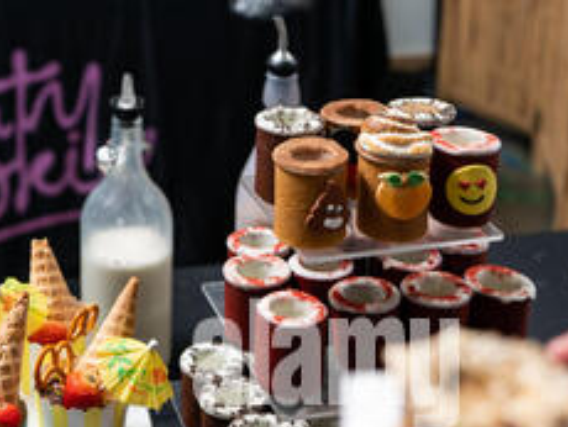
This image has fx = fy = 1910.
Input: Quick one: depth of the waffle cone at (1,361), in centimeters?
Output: Around 135.0 centimeters.
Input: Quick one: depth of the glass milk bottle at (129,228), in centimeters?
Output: Around 170.9 centimeters.
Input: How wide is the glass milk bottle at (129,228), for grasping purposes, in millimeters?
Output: Around 82 millimeters.
